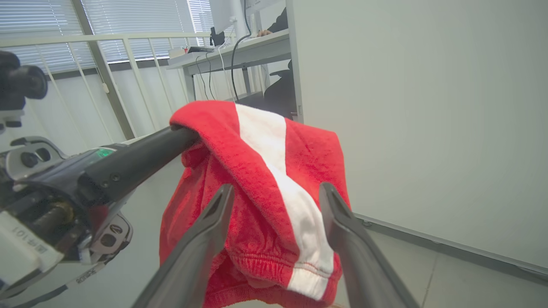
- The spot at pixel 371,208 and the spot at pixel 154,82: which is further from the camera?
- The spot at pixel 154,82.
- I need to know which is nearer the camera, the spot at pixel 75,32 or the spot at pixel 334,114.
- The spot at pixel 334,114.
- Which sits further from the lens, the spot at pixel 95,48 or the spot at pixel 318,33?
- The spot at pixel 95,48.
- Give the 3D distance separating the spot at pixel 371,208 and the spot at pixel 334,114.
- 0.36 m.
- what is distance of the spot at pixel 133,54 to the camera
- 1.97 m.
